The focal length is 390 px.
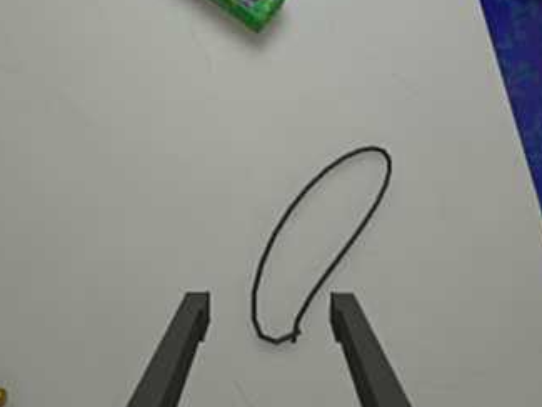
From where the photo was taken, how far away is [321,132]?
40.3cm

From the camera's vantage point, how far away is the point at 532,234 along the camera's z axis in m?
0.42

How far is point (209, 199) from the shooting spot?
0.37 m

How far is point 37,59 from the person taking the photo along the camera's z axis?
0.37m

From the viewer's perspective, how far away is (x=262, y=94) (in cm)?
40.0

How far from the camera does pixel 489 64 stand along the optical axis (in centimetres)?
45.7

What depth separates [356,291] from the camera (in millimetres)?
377

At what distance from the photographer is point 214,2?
1.348ft

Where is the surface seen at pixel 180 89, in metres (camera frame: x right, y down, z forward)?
(-0.090, -0.114, 0.386)

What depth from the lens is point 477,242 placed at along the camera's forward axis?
40.9cm
